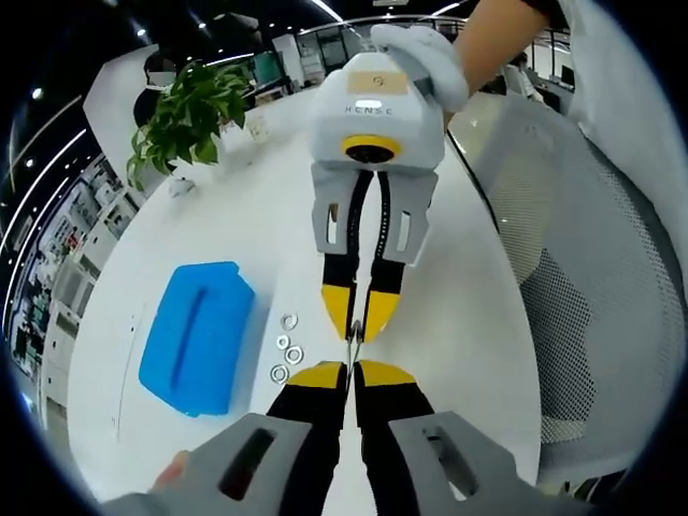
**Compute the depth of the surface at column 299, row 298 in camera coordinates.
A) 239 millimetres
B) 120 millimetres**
A) 239 millimetres

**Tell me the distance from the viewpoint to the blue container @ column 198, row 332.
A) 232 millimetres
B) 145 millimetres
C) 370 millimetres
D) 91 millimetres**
A) 232 millimetres

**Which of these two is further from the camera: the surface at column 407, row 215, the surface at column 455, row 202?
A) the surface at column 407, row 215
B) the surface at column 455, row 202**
B) the surface at column 455, row 202

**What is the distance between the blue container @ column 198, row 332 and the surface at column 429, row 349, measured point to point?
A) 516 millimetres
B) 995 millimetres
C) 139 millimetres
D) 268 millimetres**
D) 268 millimetres

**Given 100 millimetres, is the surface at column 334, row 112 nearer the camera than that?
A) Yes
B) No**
A) Yes

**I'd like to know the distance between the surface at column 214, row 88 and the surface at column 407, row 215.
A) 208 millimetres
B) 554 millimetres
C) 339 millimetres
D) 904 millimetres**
B) 554 millimetres

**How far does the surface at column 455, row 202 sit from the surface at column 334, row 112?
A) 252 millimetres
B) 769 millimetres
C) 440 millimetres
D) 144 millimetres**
A) 252 millimetres

